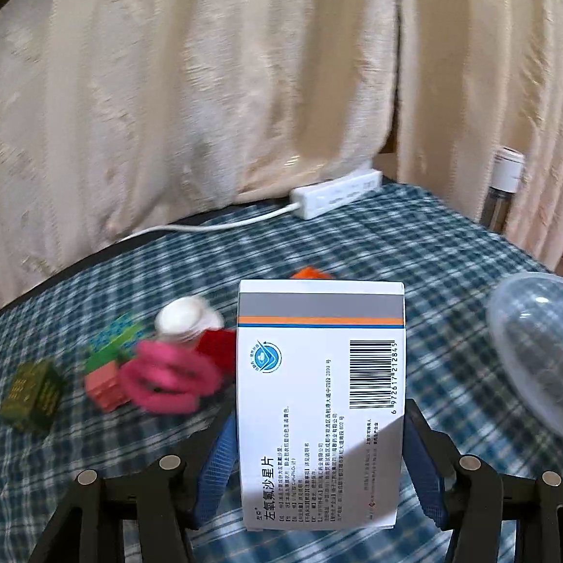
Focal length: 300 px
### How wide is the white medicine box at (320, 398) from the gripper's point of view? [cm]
6.1 centimetres

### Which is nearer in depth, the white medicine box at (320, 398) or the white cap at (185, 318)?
the white medicine box

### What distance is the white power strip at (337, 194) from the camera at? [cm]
43.8 centimetres

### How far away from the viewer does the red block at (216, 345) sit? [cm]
22.6 centimetres

